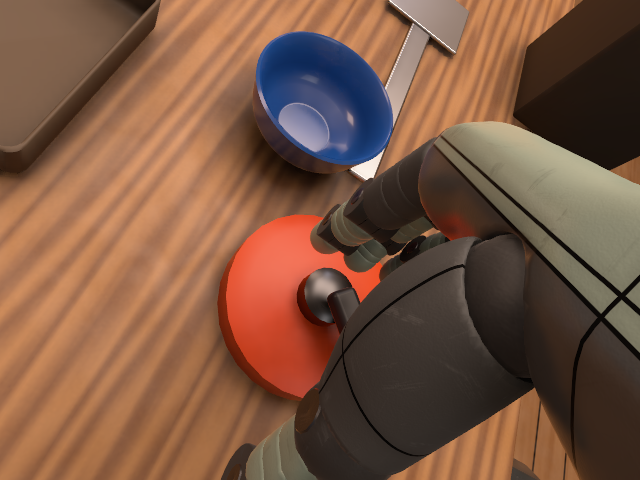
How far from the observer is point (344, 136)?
15.12 inches

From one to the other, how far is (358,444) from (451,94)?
0.447 metres

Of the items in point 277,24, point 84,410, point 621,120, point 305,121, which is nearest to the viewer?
point 84,410

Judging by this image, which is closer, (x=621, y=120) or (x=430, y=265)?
(x=430, y=265)

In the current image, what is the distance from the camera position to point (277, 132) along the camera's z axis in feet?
1.031

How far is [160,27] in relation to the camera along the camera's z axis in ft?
1.167

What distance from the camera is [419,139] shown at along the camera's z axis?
443 millimetres

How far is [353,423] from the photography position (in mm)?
105

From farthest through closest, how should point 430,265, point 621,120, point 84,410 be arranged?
1. point 621,120
2. point 84,410
3. point 430,265

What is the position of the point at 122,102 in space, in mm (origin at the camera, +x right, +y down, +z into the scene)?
(-134, -93, 322)

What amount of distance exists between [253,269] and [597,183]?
230 millimetres

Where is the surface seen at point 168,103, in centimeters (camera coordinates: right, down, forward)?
(-10.7, -9.7, 33.7)

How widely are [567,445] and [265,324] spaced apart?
225mm

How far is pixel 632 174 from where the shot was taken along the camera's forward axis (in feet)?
6.878

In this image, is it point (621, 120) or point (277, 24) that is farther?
point (621, 120)

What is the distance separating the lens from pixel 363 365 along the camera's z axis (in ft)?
0.331

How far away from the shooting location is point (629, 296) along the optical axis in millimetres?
67

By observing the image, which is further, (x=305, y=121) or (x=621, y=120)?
(x=621, y=120)

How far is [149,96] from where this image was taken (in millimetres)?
332

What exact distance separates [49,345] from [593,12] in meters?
0.562

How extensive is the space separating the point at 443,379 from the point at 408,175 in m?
0.087

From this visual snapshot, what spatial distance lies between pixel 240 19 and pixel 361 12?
13.6cm

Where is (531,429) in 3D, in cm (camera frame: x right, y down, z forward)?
(60.1, 53.8, 135.1)
